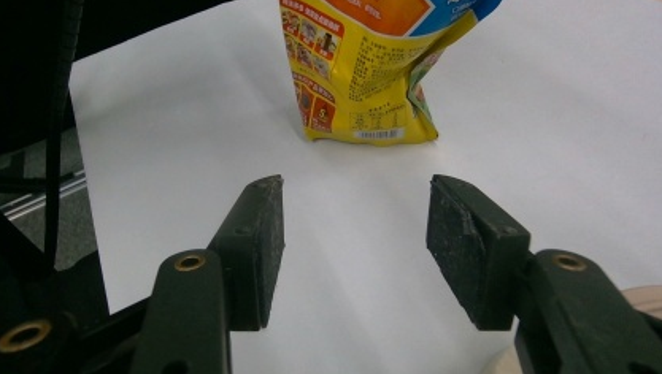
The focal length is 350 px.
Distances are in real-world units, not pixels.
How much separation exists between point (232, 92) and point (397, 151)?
16.0 centimetres

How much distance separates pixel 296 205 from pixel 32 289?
0.725 feet

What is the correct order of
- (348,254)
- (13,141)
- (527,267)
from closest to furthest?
(527,267) < (348,254) < (13,141)

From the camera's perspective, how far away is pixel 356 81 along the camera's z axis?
191 millimetres

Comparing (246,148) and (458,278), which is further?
(246,148)

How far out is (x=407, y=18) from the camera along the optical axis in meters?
0.158

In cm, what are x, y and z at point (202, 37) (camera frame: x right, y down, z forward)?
(-13.6, -15.9, 36.2)

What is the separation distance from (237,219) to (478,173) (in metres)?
0.193

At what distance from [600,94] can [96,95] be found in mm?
435

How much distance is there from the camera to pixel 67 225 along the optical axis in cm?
105.5

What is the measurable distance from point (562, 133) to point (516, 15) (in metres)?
0.151

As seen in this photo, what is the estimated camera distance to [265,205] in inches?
3.50

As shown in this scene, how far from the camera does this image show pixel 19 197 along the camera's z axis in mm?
1100

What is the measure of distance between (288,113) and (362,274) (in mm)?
151

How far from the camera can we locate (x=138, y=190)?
259 mm

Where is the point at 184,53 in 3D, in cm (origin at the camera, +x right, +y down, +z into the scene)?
(-15.0, -13.8, 35.0)

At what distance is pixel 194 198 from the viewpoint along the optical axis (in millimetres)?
249

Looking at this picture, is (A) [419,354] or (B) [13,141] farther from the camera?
(B) [13,141]

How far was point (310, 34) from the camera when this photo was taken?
7.84 inches

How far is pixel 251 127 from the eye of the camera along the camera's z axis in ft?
0.924

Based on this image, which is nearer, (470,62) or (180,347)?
(180,347)

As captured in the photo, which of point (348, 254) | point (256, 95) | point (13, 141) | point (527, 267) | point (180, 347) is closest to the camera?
point (180, 347)

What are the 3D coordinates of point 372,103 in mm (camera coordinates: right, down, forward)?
(24, -49, 205)
